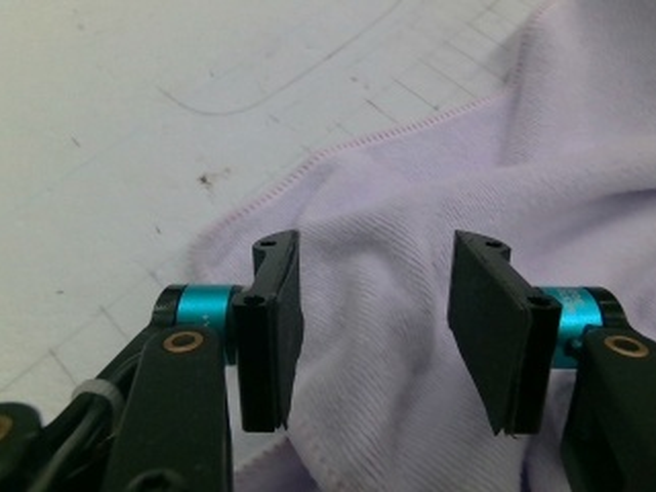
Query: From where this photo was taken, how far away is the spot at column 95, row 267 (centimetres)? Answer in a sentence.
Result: The spot at column 95, row 267 is at a depth of 15.9 centimetres.
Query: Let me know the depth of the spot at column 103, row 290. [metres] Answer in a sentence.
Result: The depth of the spot at column 103, row 290 is 0.156 metres.
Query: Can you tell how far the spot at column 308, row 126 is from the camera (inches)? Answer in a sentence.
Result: Measured from the camera, the spot at column 308, row 126 is 7.6 inches away.
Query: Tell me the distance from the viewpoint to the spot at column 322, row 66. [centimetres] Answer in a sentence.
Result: In this image, the depth of the spot at column 322, row 66 is roughly 20.9 centimetres.
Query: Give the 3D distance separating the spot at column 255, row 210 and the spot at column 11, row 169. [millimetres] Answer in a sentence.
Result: Measured point to point, the spot at column 255, row 210 and the spot at column 11, row 169 are 98 millimetres apart.
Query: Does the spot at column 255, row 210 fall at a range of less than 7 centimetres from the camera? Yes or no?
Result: no
